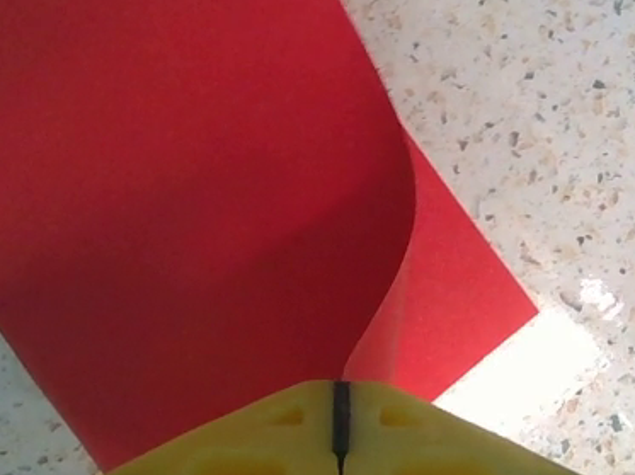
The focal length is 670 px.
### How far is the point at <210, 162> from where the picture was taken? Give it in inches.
5.6in

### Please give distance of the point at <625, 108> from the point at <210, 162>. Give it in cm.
10.0cm

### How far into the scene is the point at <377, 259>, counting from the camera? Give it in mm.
149mm

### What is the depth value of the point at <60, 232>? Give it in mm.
139mm

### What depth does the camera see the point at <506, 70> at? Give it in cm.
15.3cm

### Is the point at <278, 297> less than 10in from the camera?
yes

